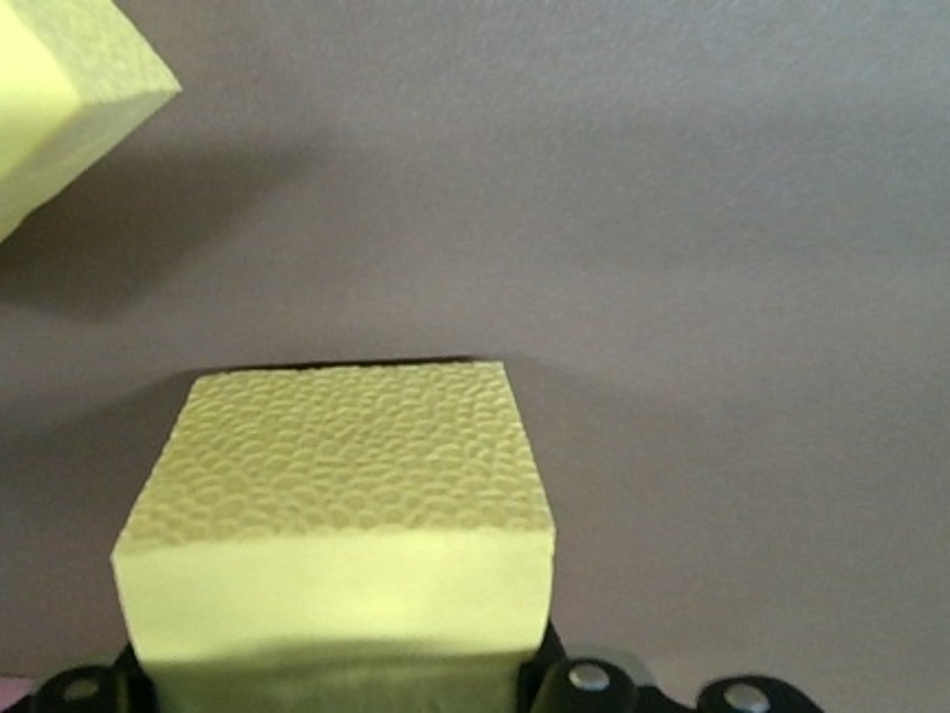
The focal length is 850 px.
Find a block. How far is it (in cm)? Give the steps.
Pixel: (335, 546)
Edges: (119, 586), (550, 586)
Size in the image = 550 - 119 = 431 px
Physical size ≈ 5.7 cm
Distance from the camera = focal length × physical size / size in the image = 850 × 5.7 / 431 = 11.2 cm
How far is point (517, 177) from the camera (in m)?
0.167
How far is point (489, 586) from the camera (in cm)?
11.4
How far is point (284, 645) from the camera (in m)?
0.114
